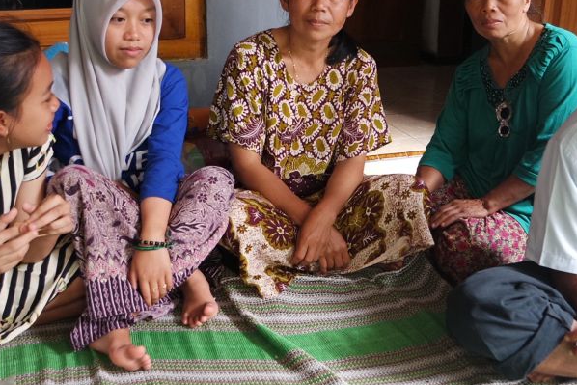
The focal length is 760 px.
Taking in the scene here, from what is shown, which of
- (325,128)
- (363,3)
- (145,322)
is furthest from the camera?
(363,3)

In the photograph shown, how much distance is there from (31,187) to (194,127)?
124 cm

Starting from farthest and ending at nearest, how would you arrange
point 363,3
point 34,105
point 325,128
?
point 363,3 > point 325,128 > point 34,105

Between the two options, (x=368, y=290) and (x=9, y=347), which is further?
(x=368, y=290)

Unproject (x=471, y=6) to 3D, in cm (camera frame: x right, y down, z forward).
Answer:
(51, -52, 209)

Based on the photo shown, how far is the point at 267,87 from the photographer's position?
221cm

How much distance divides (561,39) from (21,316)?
1.56 m

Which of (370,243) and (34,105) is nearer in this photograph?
(34,105)

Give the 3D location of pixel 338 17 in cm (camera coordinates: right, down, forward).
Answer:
(14, -49, 213)

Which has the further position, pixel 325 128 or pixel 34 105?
pixel 325 128

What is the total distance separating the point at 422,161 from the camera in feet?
7.69

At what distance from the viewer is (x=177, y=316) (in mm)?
1953

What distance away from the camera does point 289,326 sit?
1.92m

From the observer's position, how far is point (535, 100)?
2.09 m

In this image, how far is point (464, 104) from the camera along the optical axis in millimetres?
2286

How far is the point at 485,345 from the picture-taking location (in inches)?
64.2

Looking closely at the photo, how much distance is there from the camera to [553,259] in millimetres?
1649

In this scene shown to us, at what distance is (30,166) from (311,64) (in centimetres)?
90

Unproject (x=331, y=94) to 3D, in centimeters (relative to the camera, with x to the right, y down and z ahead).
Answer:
(13, -29, 227)

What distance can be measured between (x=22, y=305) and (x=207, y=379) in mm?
459

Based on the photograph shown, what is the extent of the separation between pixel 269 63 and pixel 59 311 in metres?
0.90

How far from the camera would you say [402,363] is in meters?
1.78

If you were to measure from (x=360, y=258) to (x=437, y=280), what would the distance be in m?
0.23
